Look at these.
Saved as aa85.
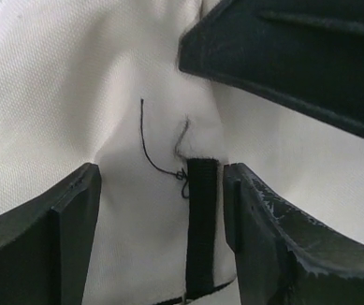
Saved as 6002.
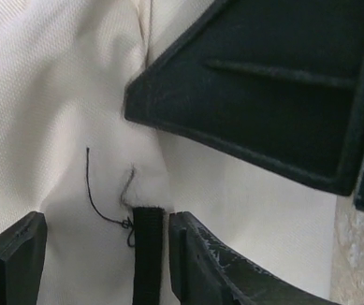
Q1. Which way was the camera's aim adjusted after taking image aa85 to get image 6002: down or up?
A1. Up.

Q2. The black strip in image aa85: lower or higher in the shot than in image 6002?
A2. Higher.

